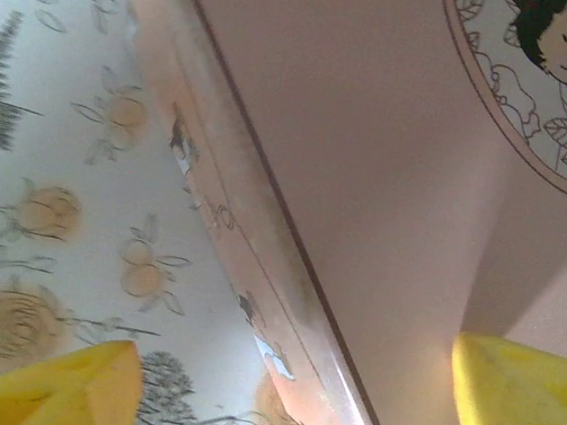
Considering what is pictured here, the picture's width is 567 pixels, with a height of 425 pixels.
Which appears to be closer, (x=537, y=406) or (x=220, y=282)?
(x=537, y=406)

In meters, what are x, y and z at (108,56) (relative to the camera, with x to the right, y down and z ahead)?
(-0.065, -0.058, 0.160)

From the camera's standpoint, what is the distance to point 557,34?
0.119 metres

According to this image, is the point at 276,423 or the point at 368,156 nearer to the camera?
the point at 368,156

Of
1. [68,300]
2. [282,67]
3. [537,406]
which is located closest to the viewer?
[537,406]

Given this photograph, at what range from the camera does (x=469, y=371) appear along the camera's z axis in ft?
0.277

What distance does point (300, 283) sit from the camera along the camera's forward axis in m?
0.091

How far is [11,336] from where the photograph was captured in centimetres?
14.1

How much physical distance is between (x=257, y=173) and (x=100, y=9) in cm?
11.6

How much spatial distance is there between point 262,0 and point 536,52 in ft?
0.250

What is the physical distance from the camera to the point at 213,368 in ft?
0.527

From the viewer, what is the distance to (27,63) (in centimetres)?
15.1

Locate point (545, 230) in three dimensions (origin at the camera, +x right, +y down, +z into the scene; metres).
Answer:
(0.065, 0.005, 0.109)

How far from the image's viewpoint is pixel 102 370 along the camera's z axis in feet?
0.260

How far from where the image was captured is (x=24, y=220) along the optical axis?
0.478 ft

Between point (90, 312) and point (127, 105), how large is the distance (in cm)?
7.5

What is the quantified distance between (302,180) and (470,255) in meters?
0.044

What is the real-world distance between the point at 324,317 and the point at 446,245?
3.4cm

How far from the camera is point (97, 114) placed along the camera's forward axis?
15.7 centimetres

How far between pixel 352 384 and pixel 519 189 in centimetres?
6.3

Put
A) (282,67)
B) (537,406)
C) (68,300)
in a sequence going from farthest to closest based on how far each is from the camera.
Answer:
(68,300) → (282,67) → (537,406)

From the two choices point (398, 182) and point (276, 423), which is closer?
point (398, 182)

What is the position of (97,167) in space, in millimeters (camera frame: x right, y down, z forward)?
(-66, -16, 155)
